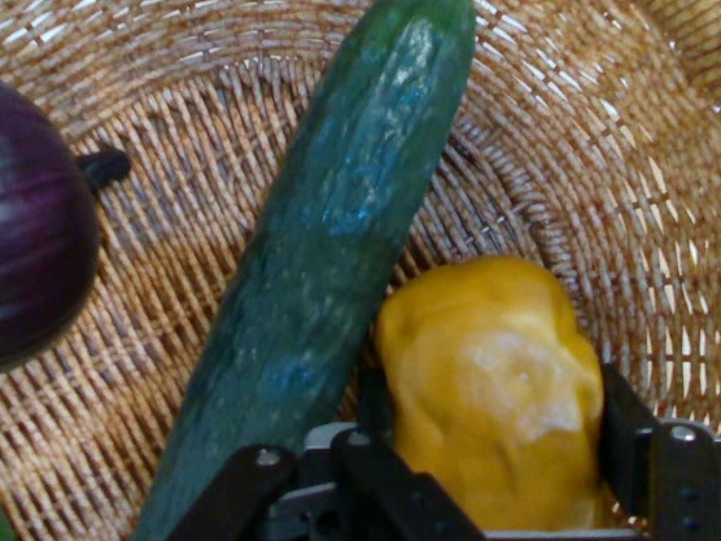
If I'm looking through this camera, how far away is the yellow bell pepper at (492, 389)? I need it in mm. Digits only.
174
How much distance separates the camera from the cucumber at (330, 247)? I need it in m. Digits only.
0.197
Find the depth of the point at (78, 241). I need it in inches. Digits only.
7.6
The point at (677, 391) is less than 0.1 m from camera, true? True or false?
false
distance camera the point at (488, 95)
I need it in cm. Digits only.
22.9
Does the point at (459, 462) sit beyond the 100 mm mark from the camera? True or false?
true
